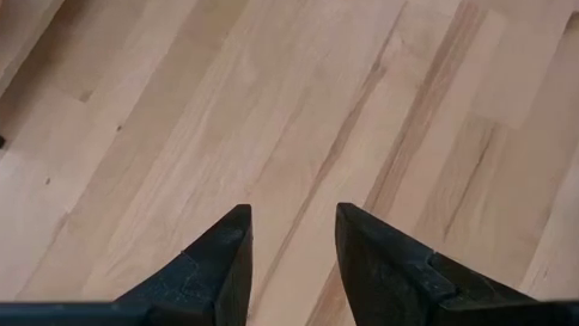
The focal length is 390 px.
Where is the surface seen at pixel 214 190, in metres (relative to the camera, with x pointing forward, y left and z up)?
(0.347, 0.068, -0.025)

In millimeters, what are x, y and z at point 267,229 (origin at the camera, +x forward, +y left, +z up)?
(339, 20, -58)

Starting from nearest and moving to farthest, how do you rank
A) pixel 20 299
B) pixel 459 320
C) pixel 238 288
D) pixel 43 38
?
pixel 459 320 → pixel 238 288 → pixel 20 299 → pixel 43 38

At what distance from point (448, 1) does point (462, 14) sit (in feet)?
0.061

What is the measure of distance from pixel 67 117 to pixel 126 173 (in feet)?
0.282

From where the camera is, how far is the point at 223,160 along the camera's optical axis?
0.352 m

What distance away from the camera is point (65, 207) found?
13.65 inches

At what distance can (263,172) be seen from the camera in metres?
0.349

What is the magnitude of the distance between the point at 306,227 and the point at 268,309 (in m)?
0.076

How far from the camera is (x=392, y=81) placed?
362 millimetres

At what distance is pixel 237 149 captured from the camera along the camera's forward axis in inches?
13.91

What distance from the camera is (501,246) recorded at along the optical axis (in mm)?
333

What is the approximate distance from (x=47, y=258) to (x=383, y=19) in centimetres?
38.5

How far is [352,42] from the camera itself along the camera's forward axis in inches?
14.57

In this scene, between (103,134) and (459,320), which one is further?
(103,134)

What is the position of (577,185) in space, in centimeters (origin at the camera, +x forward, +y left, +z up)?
(34.1, -24.2, -1.9)

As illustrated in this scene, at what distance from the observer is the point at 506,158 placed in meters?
0.347

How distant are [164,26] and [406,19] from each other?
0.236 metres

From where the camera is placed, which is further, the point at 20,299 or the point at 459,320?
the point at 20,299

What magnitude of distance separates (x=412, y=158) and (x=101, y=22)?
0.334 metres

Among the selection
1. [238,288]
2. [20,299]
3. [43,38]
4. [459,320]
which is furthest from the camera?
[43,38]

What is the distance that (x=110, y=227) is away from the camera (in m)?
0.342

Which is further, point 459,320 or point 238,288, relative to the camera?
point 238,288
